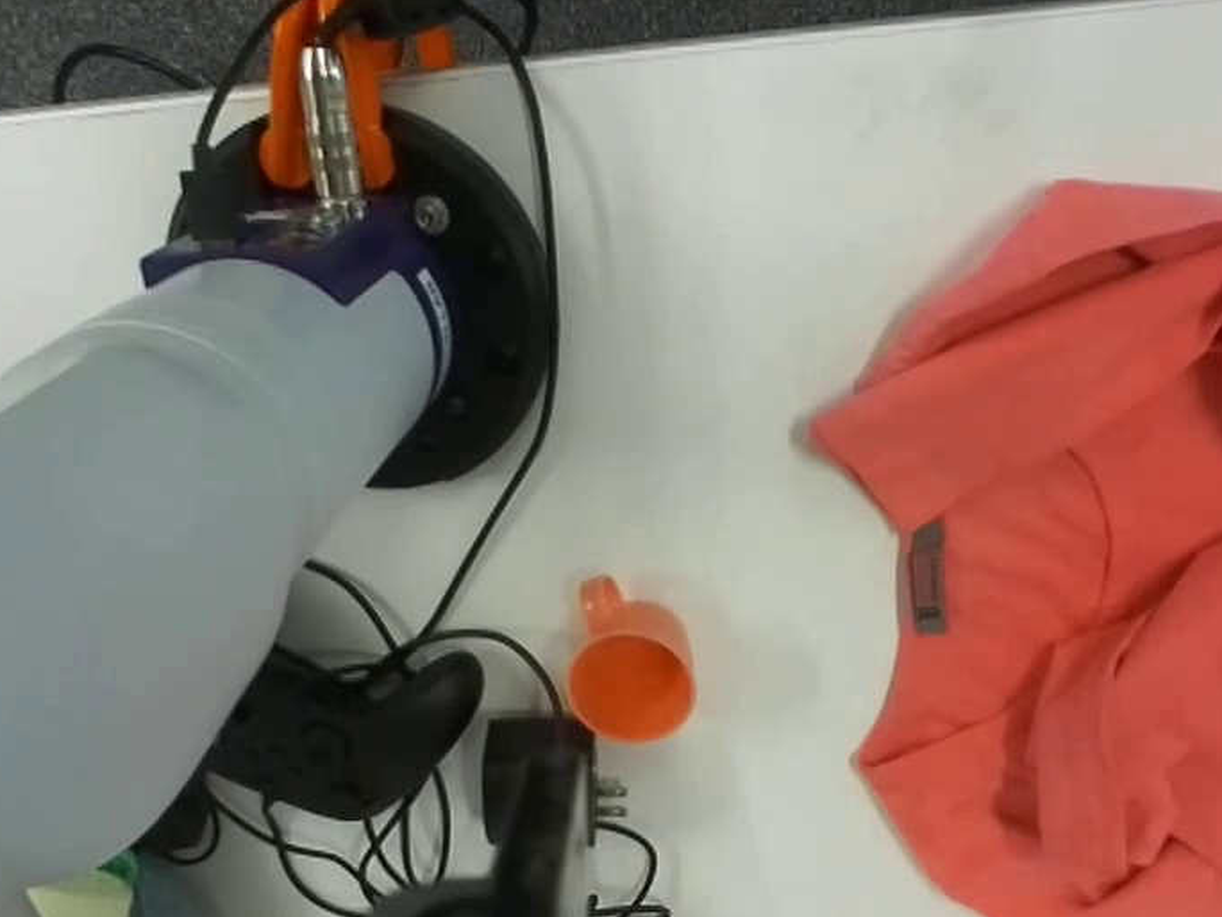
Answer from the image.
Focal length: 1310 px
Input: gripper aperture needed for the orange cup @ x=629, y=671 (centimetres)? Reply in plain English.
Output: The real-world width of the orange cup @ x=629, y=671 is close to 5.2 cm.
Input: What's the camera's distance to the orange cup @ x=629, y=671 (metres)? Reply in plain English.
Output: Seen from the camera, the orange cup @ x=629, y=671 lies at a depth of 0.602 m.
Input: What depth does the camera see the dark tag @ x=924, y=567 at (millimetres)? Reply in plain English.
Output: The dark tag @ x=924, y=567 lies at roughly 578 mm from the camera.
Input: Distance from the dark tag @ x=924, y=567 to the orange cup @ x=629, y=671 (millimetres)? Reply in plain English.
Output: distance from the orange cup @ x=629, y=671 to the dark tag @ x=924, y=567 is roughly 141 mm
